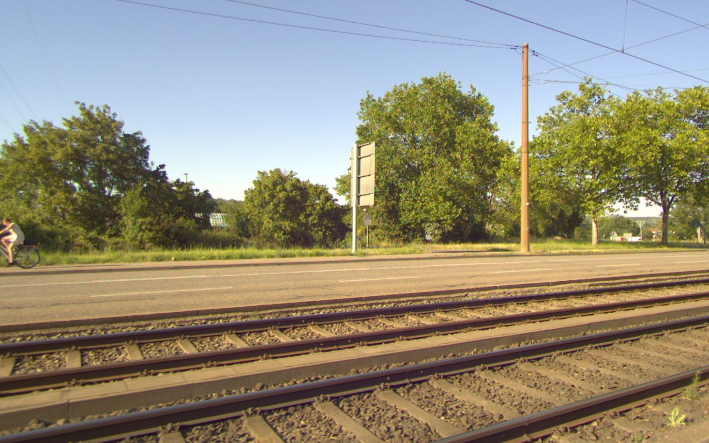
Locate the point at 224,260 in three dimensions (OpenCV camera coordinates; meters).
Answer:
(-4.96, 1.44, 18.09)

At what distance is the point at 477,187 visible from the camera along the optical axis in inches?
1848

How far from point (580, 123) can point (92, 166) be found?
1295 inches

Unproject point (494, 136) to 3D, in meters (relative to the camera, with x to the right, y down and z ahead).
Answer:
(12.26, -7.16, 41.75)

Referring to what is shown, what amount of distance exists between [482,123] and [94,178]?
102ft

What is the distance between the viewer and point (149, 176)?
31.2 meters

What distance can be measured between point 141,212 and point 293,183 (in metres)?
9.70

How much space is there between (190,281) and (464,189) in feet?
116

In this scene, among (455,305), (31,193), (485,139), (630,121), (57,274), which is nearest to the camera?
(455,305)

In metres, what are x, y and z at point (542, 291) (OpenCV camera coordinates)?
(4.22, 1.50, 10.77)

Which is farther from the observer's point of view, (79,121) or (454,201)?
(454,201)

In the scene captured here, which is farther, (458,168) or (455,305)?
(458,168)

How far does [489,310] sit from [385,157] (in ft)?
115

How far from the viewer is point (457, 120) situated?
48706mm

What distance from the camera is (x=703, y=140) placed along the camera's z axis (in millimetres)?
38432

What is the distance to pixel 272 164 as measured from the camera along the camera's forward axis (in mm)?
32449

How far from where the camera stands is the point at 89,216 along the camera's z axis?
25639 mm

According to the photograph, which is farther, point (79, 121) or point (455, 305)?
point (79, 121)

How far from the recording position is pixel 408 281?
12.1 metres

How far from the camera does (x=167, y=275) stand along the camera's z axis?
536 inches

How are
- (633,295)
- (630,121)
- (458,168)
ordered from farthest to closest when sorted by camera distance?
(458,168) > (630,121) > (633,295)

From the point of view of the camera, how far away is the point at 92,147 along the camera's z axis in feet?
87.7

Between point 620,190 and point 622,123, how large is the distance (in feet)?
16.7
